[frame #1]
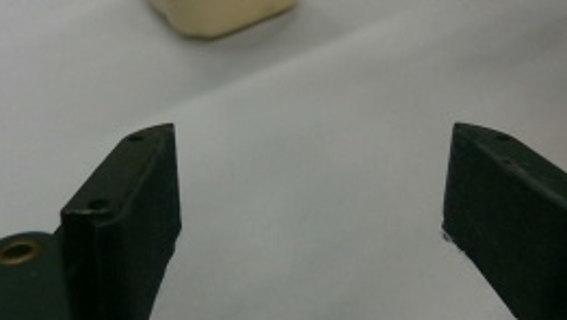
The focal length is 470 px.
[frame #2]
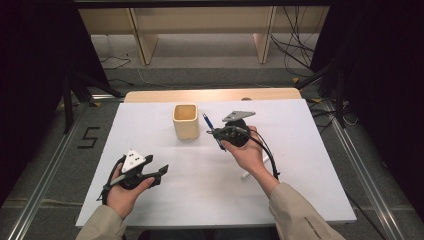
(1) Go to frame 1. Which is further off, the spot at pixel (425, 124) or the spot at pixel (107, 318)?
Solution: the spot at pixel (425, 124)
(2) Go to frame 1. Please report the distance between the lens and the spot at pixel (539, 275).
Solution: 3.1 inches
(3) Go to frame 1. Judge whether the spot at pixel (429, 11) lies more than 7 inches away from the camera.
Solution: yes
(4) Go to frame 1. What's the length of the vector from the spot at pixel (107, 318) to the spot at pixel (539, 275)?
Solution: 2.7 inches
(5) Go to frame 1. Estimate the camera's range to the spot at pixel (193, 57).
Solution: 9.7 inches
